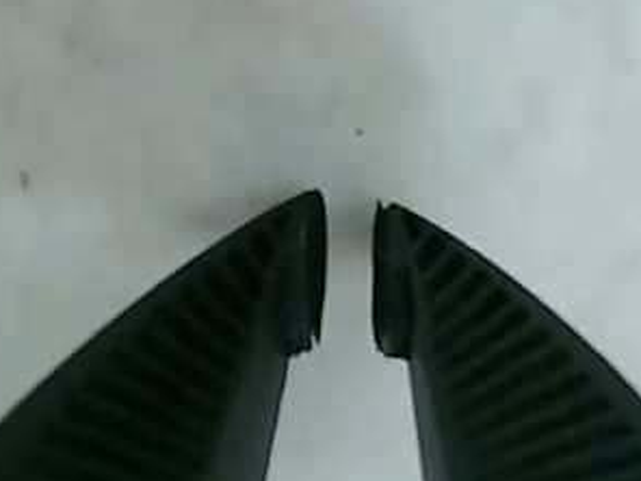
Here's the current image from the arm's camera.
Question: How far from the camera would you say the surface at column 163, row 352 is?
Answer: about 104 millimeters

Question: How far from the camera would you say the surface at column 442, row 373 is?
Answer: about 103 millimeters

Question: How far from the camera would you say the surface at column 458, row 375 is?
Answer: about 102 millimeters

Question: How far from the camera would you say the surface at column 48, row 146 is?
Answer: about 130 millimeters

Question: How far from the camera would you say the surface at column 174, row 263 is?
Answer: about 137 millimeters

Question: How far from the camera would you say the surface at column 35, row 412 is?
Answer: about 96 millimeters

